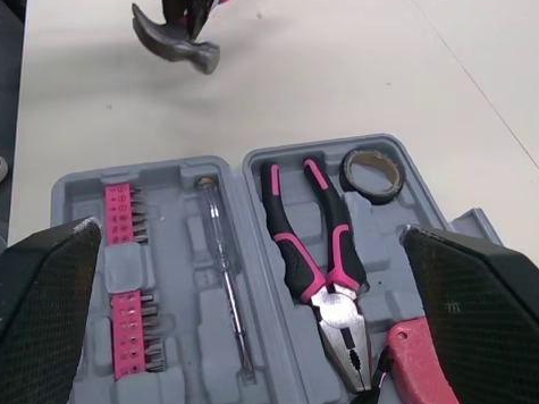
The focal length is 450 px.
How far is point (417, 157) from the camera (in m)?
0.333
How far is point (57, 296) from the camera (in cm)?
7.5
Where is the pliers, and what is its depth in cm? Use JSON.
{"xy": [331, 294], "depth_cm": 25.5}
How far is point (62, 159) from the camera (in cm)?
32.7
